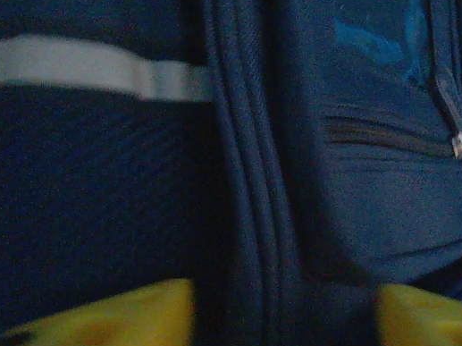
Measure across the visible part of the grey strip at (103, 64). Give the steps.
Actual span: about 1.1 cm
Endpoints: (101, 90), (105, 43)
Span in the image = sqrt((105 - 101)^2 + (90 - 43)^2) = 47 px
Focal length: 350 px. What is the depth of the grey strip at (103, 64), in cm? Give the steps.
Depth = focal length * actual span / span in the image = 350 * 1.1 / 47 = 8.2 cm
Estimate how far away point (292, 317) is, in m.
0.10
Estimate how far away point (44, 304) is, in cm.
7.8
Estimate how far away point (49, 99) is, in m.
0.08
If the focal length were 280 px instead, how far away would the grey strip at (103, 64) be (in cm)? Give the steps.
Depth = focal length * actual span / span in the image = 280 * 1.1 / 47 = 6.6 cm
